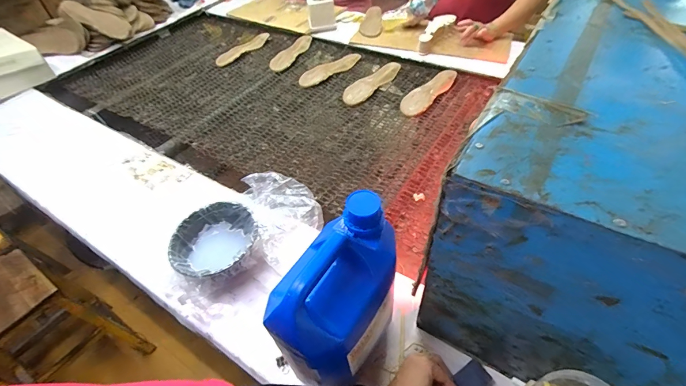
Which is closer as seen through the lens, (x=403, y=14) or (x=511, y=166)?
(x=511, y=166)

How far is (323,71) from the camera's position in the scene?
1189 mm

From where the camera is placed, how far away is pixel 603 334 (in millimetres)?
345

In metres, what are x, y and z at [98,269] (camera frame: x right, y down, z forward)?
(-1.091, 0.343, 1.524)

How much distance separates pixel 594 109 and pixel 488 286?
0.738 ft

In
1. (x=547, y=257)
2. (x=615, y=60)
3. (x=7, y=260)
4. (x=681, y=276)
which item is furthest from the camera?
(x=7, y=260)

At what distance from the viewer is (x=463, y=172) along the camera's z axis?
0.32 meters

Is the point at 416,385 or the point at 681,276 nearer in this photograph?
the point at 681,276

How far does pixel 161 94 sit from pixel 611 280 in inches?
52.34

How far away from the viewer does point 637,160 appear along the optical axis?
0.32m

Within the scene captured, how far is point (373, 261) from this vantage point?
0.40m

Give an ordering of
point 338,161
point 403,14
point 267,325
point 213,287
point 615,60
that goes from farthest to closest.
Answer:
1. point 403,14
2. point 338,161
3. point 213,287
4. point 615,60
5. point 267,325

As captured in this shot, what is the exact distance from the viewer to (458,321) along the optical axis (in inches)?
19.33

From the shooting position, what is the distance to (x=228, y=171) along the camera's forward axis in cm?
115.4

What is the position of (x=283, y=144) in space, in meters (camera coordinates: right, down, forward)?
(-0.169, -0.138, 0.981)

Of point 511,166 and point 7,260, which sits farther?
point 7,260

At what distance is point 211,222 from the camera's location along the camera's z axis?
71.2cm

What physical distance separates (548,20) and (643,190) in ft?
1.18

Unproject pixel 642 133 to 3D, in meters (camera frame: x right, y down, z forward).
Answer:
(0.300, -0.060, 0.342)

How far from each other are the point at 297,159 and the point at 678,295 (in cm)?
79.5

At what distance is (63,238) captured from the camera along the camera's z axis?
1.64 metres

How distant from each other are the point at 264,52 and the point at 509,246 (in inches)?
50.81

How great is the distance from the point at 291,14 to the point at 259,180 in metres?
1.11
